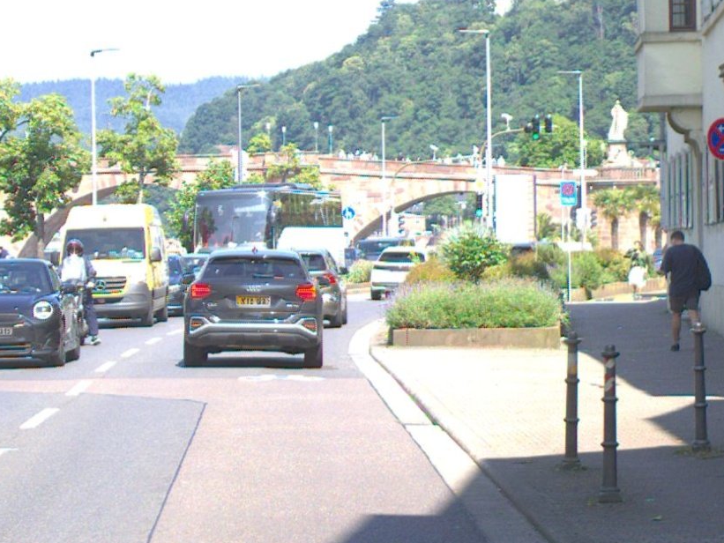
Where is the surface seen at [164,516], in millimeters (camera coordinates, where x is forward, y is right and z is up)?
(16351, -1072, -1324)

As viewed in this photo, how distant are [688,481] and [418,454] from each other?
3.51 meters

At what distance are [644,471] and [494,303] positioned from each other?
25501mm

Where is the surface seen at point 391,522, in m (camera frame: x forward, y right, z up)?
(16.37, 0.16, -1.35)

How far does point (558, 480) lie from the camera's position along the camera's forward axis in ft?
60.7

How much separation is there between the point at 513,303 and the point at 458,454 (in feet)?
75.7

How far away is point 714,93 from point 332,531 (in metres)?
36.3

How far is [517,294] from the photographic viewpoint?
44286mm

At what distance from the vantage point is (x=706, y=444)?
68.5 ft

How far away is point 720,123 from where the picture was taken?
168 feet

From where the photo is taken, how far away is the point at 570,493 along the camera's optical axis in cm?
1776

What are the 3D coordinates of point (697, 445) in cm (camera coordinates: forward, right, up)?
(2110, 234, -120)

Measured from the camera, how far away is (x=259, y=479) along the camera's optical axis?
1906cm

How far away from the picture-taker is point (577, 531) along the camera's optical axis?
15.8m

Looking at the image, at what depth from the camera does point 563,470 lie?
1898cm

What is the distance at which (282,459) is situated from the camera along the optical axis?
811 inches

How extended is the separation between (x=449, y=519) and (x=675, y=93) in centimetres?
3535
